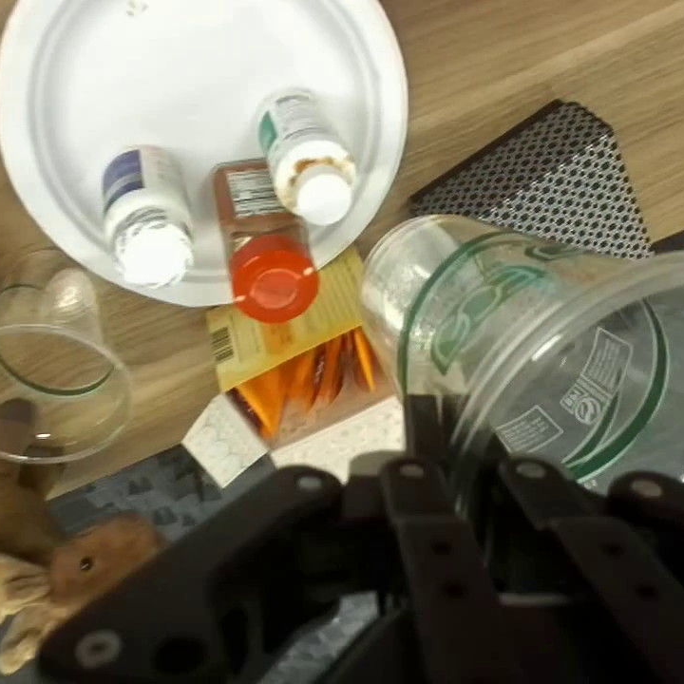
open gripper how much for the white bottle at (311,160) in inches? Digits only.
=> 1.5
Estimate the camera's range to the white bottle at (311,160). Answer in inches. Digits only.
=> 13.3
